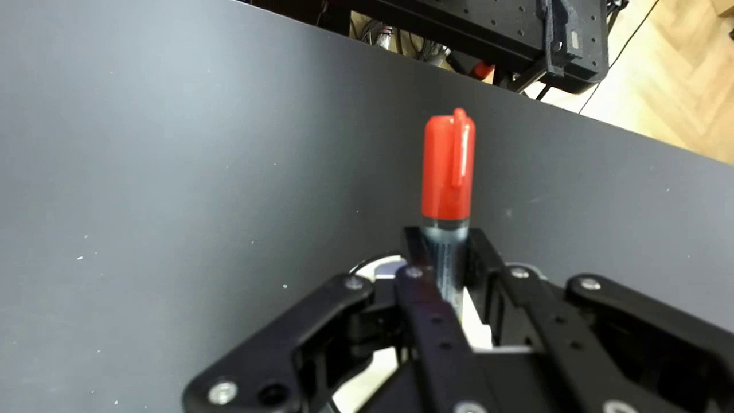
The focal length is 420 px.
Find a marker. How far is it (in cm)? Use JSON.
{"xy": [449, 129], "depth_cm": 15.3}
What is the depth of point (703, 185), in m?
0.439
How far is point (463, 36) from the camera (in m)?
0.404
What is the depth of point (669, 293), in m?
0.385
